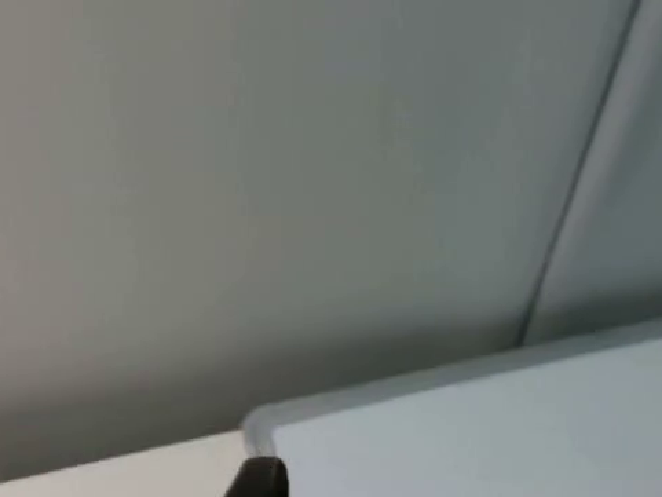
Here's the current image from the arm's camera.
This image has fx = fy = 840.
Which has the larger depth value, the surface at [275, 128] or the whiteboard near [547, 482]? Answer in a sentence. Of the pair the surface at [275, 128] and the whiteboard near [547, 482], the one farther out is the whiteboard near [547, 482].
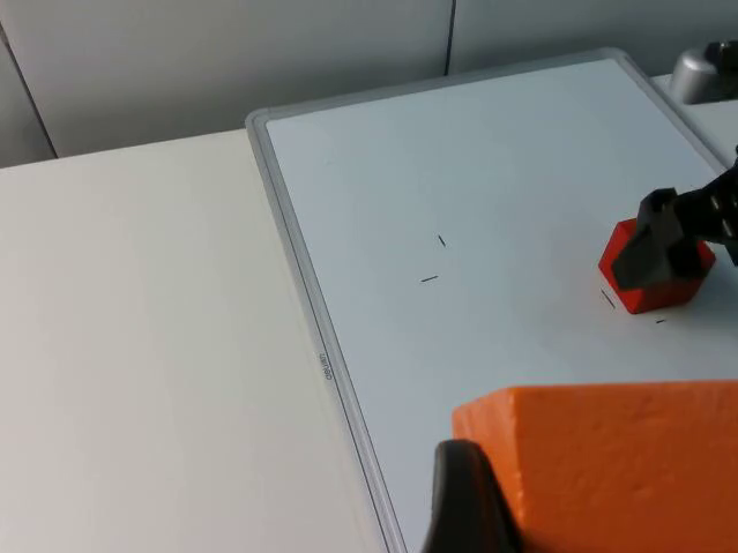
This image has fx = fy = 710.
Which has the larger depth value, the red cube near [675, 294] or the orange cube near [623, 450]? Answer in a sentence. Of the pair the red cube near [675, 294] and the orange cube near [623, 450], the one farther out is the red cube.
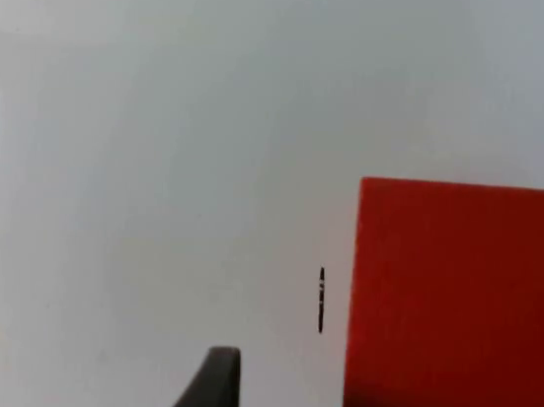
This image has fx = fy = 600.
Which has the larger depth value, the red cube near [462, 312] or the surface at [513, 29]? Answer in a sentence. Of the pair the red cube near [462, 312] and the surface at [513, 29], the one farther out is the surface at [513, 29].
